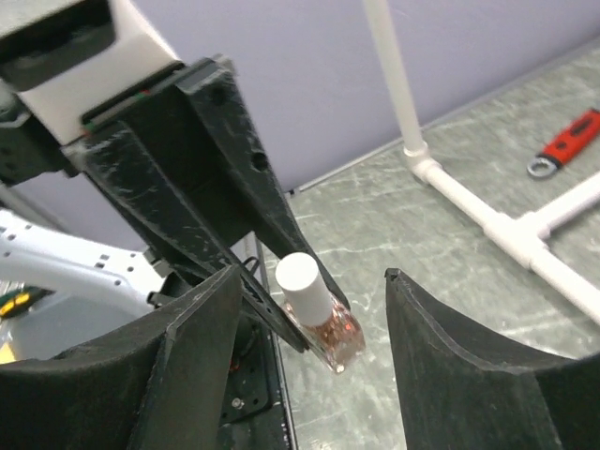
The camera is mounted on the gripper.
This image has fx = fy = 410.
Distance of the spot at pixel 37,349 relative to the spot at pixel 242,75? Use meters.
around 0.565 m
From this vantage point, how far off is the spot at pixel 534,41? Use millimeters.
around 655 mm
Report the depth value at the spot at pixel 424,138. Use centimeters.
around 64.6 cm
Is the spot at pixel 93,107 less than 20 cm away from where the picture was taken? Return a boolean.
true
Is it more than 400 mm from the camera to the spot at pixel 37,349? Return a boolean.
true
